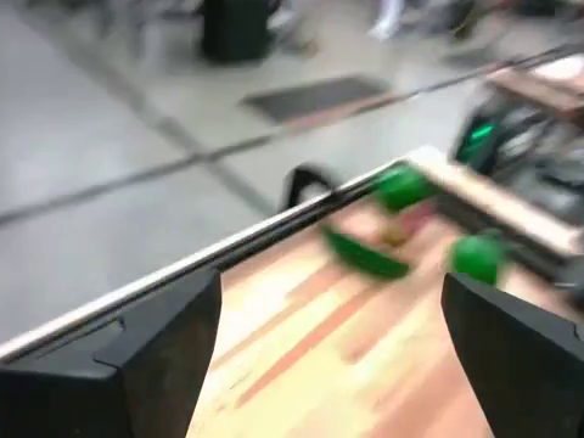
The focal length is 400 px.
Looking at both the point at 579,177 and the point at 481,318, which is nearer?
the point at 481,318

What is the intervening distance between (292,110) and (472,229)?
2442 mm

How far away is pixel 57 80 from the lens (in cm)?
266.1

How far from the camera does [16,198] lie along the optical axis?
69.06 inches

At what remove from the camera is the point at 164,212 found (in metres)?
1.835

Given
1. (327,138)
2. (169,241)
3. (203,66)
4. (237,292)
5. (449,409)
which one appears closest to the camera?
(449,409)

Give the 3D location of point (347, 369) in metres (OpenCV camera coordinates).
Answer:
(0.057, 0.156, 0.405)

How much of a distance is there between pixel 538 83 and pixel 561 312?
4.201ft

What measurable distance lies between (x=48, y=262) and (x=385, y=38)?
4697 millimetres

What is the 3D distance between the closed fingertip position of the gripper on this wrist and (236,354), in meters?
0.320

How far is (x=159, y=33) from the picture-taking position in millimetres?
3711

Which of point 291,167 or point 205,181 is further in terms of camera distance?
point 291,167

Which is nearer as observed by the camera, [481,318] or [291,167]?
[481,318]

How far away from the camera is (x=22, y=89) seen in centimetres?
249.8

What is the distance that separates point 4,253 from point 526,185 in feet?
8.680

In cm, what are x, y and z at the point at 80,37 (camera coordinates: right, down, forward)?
(-177.6, -153.1, 335.4)

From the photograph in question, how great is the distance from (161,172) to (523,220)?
5.879 feet

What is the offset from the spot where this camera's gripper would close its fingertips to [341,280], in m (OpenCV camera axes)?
(0.049, 0.058, 0.392)

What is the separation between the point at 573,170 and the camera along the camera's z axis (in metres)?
2.236

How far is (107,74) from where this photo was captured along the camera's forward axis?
9.424 ft

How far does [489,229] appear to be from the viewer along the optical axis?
619mm

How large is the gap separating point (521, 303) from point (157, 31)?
14.068 ft

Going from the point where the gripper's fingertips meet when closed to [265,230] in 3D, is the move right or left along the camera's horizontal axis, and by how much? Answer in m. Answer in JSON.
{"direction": "left", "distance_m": 0.048}

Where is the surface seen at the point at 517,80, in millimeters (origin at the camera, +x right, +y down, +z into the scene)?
(848, -519, 1447)

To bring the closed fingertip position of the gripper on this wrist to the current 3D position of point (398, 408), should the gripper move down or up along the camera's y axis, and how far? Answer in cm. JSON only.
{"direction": "down", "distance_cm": 16.6}

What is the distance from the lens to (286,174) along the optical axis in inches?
87.60

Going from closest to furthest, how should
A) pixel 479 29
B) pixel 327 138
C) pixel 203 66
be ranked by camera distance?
pixel 327 138, pixel 203 66, pixel 479 29
